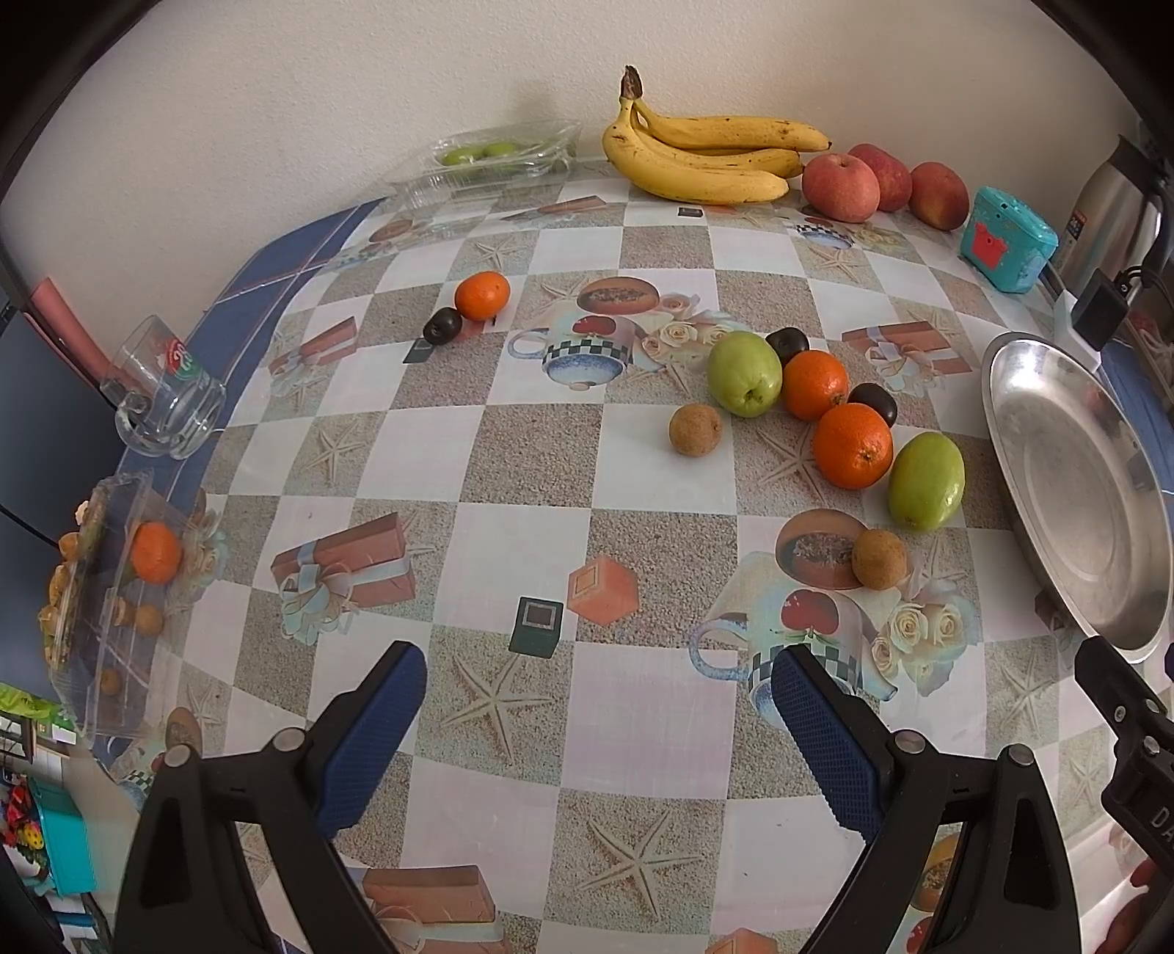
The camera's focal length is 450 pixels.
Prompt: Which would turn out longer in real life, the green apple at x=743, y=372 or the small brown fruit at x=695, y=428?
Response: The green apple

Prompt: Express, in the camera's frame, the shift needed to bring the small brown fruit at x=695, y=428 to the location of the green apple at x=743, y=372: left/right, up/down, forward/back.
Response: Right: 23 millimeters, then up: 27 millimeters, then back: 6 millimeters

